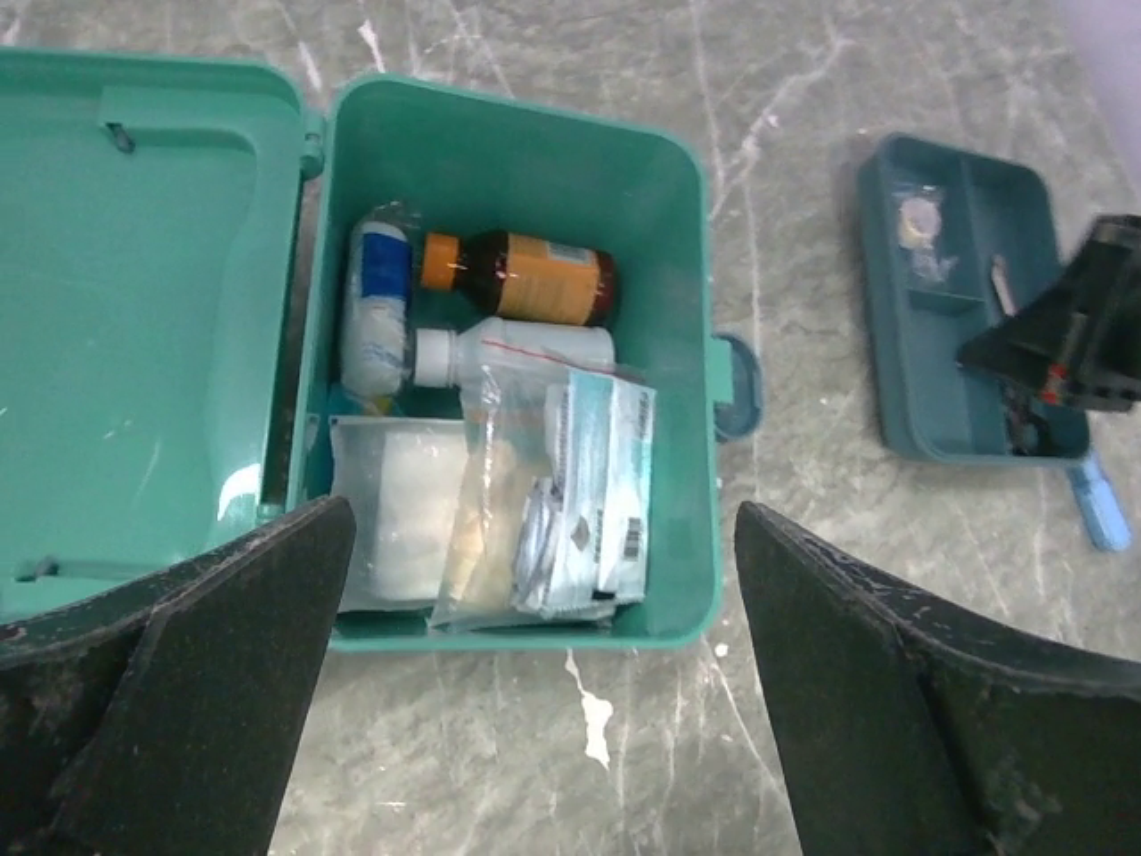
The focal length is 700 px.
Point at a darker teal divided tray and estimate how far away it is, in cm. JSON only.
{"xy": [933, 302], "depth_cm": 47.1}
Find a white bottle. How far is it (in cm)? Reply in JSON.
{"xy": [450, 357], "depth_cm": 34.3}
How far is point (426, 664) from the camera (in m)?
0.344
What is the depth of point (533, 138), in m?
0.305
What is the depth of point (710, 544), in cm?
27.1
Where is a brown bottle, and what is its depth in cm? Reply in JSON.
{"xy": [517, 277], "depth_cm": 35.5}
